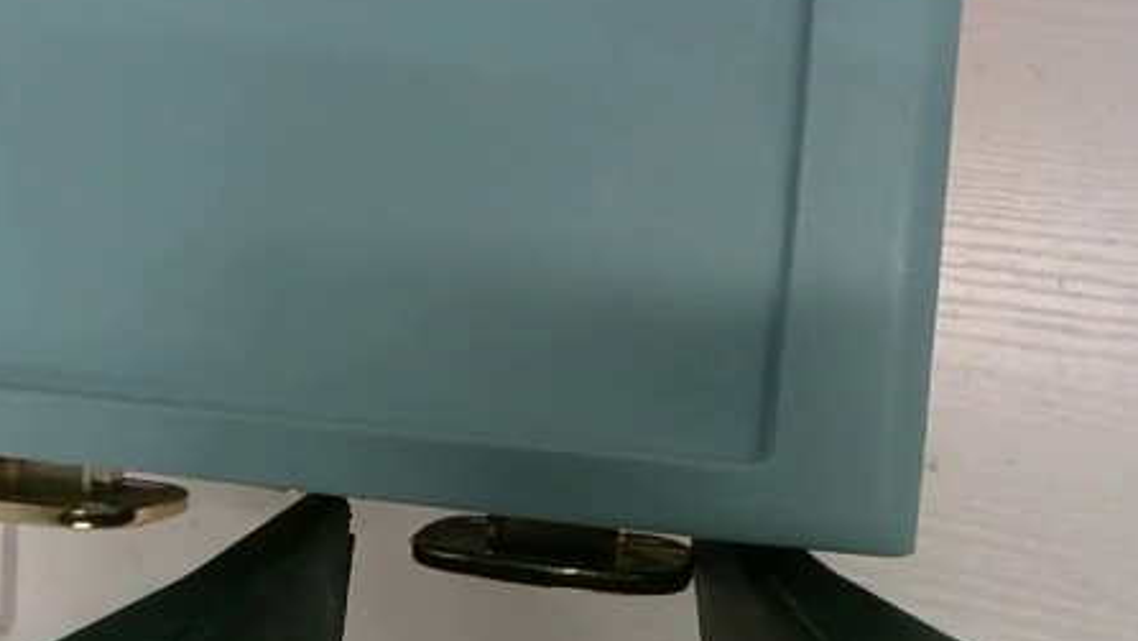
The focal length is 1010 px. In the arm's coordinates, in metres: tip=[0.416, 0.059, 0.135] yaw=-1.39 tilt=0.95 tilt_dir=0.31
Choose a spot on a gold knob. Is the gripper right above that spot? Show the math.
Gold knob: pixel (8, 491)
Where the gripper would land: (520, 508)
Offset right in the picture ≈ -0.073 m
Offset up in the picture ≈ 0.003 m
Picture right, in the arm's axes = (cos(yaw), sin(yaw)) = (cos(-1.39), sin(-1.39)) = (0.180, -0.984)
Picture up, in the arm's axes = (-sin(yaw), cos(yaw)) = (0.984, 0.180)
Move = offset right * picture right + offset up * picture up = -0.073 * (0.180, -0.984) + 0.003 * (0.984, 0.180) = (-0.010, 0.072) m
Goal = tip + move = (0.416, 0.059) + (-0.010, 0.072) = (0.406, 0.131) m
Distance to move = sqrt((-0.010)^2 + 0.072^2) = 0.073 m
Lined up (within 0.02 m)? 0.073 >= 0.02, so no
